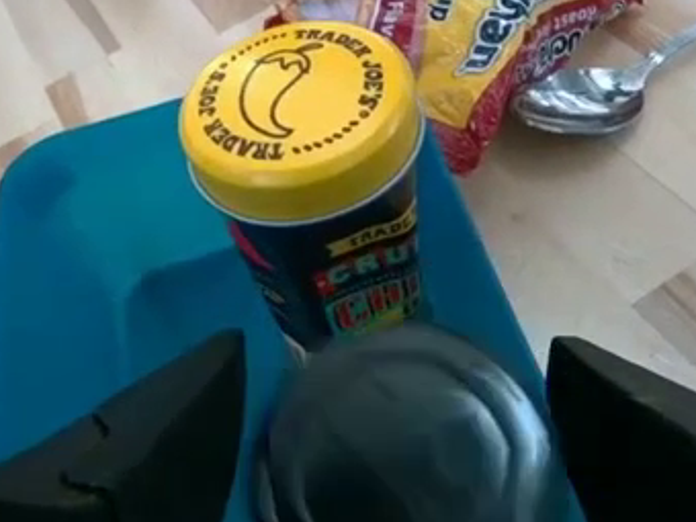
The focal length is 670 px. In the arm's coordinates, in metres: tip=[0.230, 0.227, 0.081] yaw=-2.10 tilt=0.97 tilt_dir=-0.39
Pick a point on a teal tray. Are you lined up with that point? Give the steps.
Teal tray: pixel (74, 267)
Where the gripper would land if lowered vertically: (402, 362)
Error right in the picture ≈ -0.116 m
Error up in the picture ≈ 0.076 m
Picture right, in the arm's axes = (cos(yaw), sin(yaw)) = (cos(-2.10), sin(-2.10)) = (-0.505, -0.863)
Picture up, in the arm's axes = (-sin(yaw), cos(yaw)) = (0.863, -0.505)
Move = error right × picture right + error up × picture up = -0.116 × (-0.505, -0.863) + 0.076 × (0.863, -0.505) = (0.124, 0.062) m
New position = tip + move = (0.230, 0.227) + (0.124, 0.062) = (0.354, 0.289) m
Distance to move = √(0.124² + 0.062²) = 0.139 m
Lined up (within 0.02 m)? 0.139 ≥ 0.02, so no
